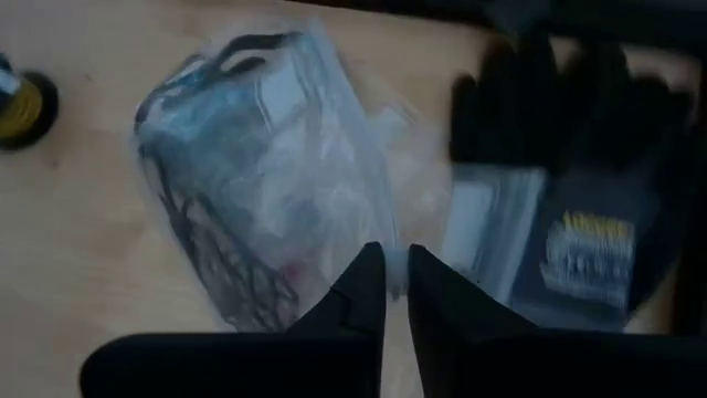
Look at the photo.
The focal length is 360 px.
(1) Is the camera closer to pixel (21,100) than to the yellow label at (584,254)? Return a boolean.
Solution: false
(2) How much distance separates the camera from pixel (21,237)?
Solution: 25.6 cm
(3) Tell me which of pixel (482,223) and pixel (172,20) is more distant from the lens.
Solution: pixel (172,20)
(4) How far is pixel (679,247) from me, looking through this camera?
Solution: 18.4 cm
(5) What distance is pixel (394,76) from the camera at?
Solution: 24.0 cm
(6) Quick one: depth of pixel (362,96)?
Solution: 23.1 cm
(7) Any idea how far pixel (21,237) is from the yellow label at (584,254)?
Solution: 36.6 cm
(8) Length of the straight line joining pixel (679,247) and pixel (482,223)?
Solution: 10.1 cm
